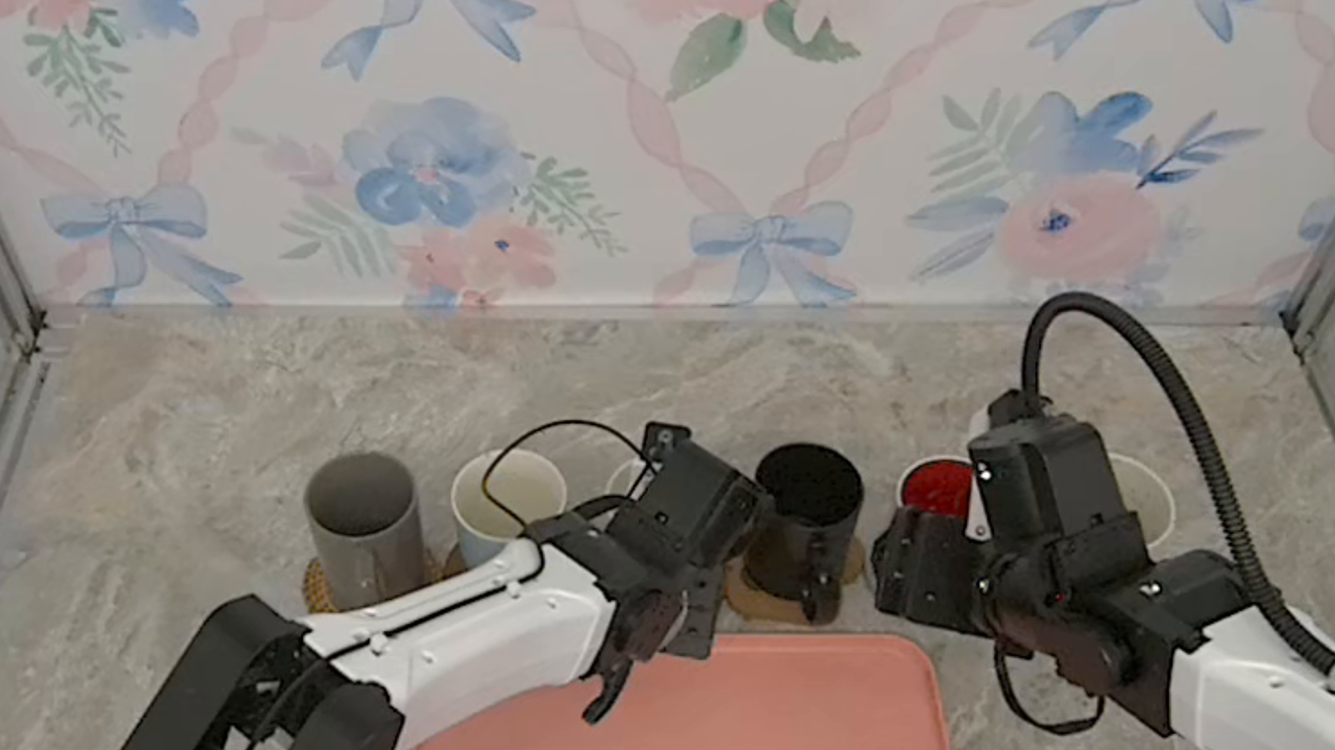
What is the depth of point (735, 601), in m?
1.035
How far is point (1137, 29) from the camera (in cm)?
104.0
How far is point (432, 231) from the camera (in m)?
1.200
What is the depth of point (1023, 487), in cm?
68.3
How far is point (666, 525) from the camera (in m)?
0.754
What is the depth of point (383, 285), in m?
1.240
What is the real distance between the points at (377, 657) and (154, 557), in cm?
57.1
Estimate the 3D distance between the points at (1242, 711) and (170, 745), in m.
0.446
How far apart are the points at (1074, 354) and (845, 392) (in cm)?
21.5
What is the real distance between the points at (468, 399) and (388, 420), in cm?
7.2
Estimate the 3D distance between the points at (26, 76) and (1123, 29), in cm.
86.1
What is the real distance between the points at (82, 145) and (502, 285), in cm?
37.7
